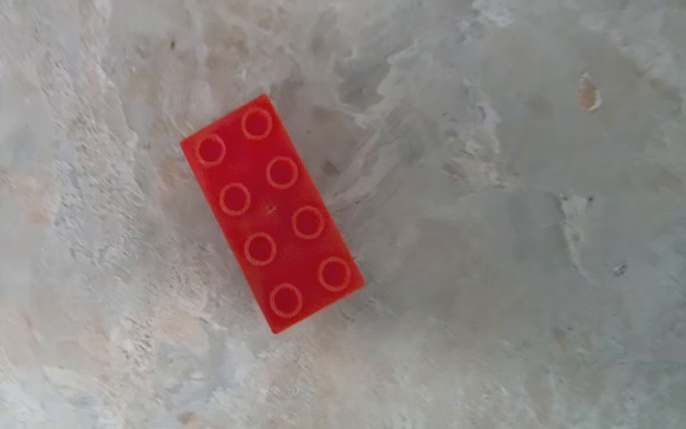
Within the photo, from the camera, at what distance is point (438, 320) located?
7.73 inches

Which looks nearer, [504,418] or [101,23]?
[101,23]

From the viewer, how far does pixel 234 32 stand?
0.612 ft

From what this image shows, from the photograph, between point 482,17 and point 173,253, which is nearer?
point 173,253

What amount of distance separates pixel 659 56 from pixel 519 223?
0.230ft

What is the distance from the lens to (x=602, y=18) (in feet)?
0.693

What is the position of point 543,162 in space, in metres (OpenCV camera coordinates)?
(0.063, -0.017, 0.205)

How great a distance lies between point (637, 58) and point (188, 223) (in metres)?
0.160

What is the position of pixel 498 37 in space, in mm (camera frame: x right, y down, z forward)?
(50, -58, 204)

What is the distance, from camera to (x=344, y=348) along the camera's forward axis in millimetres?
190

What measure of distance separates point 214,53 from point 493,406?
0.145 meters

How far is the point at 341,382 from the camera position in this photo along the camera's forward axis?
0.621 ft

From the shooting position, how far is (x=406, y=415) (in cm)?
19.3

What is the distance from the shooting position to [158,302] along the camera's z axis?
0.583 ft

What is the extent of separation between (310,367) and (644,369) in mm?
105

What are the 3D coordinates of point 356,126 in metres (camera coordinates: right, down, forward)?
(0.003, -0.029, 0.194)

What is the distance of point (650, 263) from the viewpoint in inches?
8.27

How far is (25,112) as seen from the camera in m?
0.170

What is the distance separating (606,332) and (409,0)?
0.121 m

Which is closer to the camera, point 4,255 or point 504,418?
point 4,255

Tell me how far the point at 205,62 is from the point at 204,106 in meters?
0.015
